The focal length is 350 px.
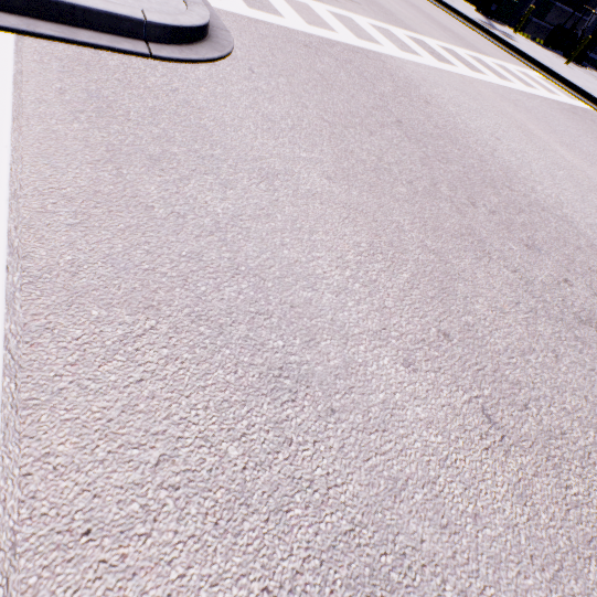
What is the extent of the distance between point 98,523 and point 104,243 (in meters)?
1.68

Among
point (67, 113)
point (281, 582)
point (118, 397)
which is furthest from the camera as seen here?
point (67, 113)

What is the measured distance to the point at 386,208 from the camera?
3.96m

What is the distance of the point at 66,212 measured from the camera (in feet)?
7.86

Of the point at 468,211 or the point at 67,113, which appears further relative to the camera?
the point at 468,211

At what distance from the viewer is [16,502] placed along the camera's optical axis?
1.40 metres

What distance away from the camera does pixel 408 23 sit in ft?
40.3

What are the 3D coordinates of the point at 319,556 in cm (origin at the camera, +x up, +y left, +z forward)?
(-123, -10, 168)

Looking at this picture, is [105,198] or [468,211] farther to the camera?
[468,211]

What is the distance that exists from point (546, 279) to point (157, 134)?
14.7ft

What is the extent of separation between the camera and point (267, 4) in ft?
25.3

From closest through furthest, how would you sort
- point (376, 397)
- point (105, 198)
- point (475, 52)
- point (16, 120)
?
point (376, 397)
point (105, 198)
point (16, 120)
point (475, 52)

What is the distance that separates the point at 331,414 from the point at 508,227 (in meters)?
3.91

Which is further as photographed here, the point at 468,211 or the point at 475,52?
the point at 475,52

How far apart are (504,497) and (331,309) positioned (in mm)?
1597

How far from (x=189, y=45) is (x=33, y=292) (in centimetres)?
438

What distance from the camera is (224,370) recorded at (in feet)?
6.86

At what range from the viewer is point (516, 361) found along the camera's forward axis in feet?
10.1

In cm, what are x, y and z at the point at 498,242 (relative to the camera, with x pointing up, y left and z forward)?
(67, -237, 435)

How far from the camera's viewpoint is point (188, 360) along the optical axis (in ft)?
6.71

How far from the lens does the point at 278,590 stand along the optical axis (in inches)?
60.7

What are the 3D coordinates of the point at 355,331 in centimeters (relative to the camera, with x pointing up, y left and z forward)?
(-25, -42, 266)

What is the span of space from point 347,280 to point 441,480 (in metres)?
1.55
